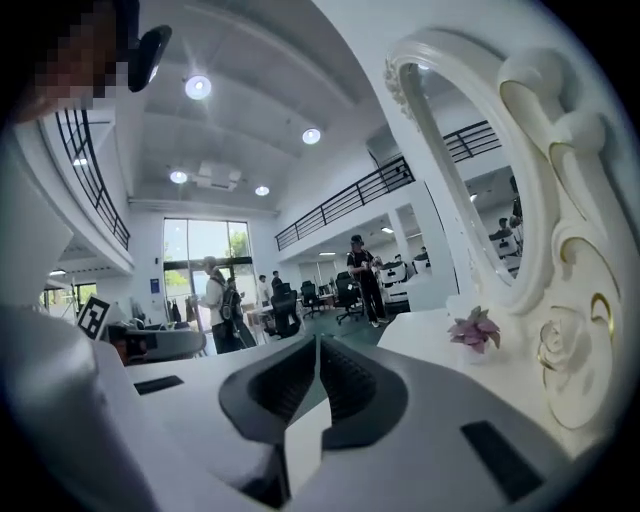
[request] Estimate how far from the lens point (245, 130) is. Give it in cm. No need to be exact. Reply in plain English.
[reply] From where the picture was taken, point (245, 130) is about 338cm away.
[request] Please tell me the depth of point (320, 239) as seen from the camera. Give it in cm. No need to be exact. Reply in plain English.
[reply] From where the picture was taken, point (320, 239) is about 511cm away.
[request] Quick one: depth of point (314, 142), in cm? No need to be exact. Reply in plain English.
[reply] From the lens, point (314, 142) is about 376cm away.
